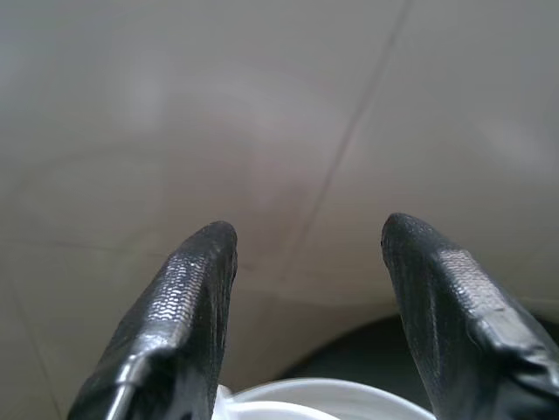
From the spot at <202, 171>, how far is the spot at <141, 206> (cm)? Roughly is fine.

4 cm

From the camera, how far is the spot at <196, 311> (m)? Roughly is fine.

0.06 m

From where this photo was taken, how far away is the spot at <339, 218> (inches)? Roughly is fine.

9 in

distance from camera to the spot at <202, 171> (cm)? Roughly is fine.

19 cm

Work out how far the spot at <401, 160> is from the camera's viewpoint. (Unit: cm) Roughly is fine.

19 cm

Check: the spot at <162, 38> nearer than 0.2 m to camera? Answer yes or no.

yes

